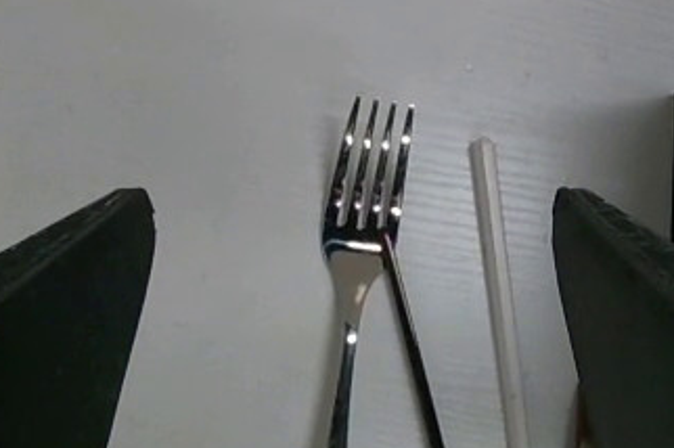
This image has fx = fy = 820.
Which lateral direction decreases the gripper's distance from the white chopstick near (x=503, y=361)?
right
Sideways direction to move the gripper toward the black chopstick near (x=436, y=444)?
right
To bring the white chopstick near (x=503, y=361) to the silver fork near (x=352, y=319), is the motion to the right or to the left in the image?
left
Which way does the black chopstick near (x=436, y=444) have to go in the picture to reach the silver fork near (x=352, y=319)? Up or down?
up
Ignoring left and right, is the white chopstick near (x=503, y=361) up or down from the black chopstick near (x=436, y=444) in the picture?
up
